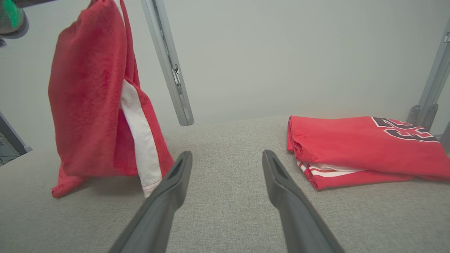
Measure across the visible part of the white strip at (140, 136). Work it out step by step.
Physical size ≈ 2.1 cm
Endpoints: (133, 139), (151, 134)
Apparent size = √((151 - 133)² + (139 - 134)²) = 19 px
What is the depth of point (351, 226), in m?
0.175
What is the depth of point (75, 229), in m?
0.218
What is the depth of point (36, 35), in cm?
65.1
